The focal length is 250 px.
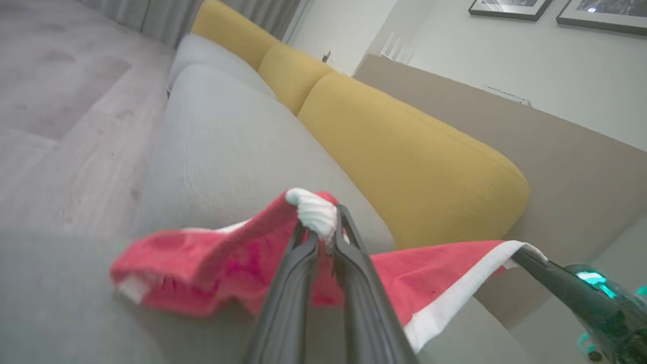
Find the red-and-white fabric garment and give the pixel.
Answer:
(202, 262)

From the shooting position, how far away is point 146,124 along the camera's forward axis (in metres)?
1.109

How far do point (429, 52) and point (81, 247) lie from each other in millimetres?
1972

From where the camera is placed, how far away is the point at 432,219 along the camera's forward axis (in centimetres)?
68.2

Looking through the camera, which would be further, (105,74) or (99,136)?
(105,74)

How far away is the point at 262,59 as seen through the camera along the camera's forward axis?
92.25 inches

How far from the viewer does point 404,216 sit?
741 millimetres

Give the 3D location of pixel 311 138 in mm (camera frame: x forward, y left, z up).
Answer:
(1029, 53, 229)

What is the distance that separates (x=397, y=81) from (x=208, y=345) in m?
1.475

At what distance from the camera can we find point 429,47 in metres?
1.643

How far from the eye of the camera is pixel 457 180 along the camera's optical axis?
0.659 m

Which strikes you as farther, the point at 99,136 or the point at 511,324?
the point at 99,136

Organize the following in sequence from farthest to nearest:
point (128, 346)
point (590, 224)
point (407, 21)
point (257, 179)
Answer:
point (407, 21), point (590, 224), point (257, 179), point (128, 346)

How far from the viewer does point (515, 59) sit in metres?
1.217

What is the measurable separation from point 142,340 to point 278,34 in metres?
3.719

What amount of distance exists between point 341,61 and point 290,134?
135.5 centimetres

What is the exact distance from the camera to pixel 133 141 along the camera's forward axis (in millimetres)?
956

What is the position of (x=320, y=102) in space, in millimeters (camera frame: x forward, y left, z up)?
(1312, 17, 484)
